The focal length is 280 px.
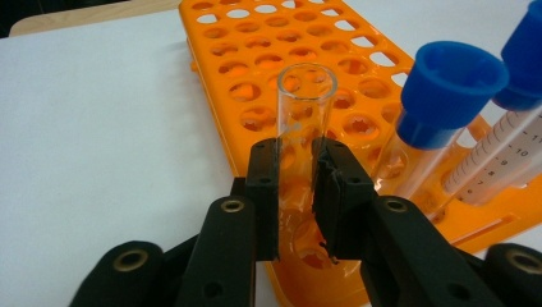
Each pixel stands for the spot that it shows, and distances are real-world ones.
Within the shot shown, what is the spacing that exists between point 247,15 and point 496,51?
0.789ft

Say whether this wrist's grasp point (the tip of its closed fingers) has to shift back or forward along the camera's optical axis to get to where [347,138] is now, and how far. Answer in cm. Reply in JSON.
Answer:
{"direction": "forward", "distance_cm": 1.8}

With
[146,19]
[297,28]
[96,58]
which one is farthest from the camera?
[146,19]

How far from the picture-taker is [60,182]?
170 millimetres

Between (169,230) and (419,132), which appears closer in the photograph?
(419,132)

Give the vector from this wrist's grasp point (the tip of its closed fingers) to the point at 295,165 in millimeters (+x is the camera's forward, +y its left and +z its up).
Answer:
(-32, 3, 3)

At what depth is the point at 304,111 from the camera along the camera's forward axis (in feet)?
0.22

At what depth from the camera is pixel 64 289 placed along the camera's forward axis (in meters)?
0.13

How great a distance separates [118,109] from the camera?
212 millimetres

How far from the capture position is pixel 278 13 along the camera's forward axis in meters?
0.21

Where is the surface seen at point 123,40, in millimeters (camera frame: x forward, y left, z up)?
(273, 146, 113)

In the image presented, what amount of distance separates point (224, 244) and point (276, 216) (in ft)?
0.08

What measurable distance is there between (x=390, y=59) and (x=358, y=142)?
0.09 meters

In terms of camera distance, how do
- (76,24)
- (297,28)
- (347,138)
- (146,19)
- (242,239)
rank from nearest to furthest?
(242,239) → (347,138) → (297,28) → (146,19) → (76,24)

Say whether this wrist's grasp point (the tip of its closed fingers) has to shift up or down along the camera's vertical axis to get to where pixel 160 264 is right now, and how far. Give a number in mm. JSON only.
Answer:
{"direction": "down", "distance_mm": 17}

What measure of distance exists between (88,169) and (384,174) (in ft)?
0.59

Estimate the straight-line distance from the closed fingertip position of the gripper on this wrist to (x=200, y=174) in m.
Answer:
0.08

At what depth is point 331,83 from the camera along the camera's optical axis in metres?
0.07

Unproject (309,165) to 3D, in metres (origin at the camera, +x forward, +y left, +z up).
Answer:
(0.081, -0.012, -0.004)

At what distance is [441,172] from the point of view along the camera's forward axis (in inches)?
3.57

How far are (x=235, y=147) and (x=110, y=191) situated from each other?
9.4cm

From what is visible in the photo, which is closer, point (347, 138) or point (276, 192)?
point (276, 192)

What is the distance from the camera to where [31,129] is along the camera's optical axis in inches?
7.78

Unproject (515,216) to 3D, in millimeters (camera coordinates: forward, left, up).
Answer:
(104, -93, -24)

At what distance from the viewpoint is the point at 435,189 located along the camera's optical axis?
0.10 metres

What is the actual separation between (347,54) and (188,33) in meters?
0.11

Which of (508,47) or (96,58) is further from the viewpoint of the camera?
(96,58)
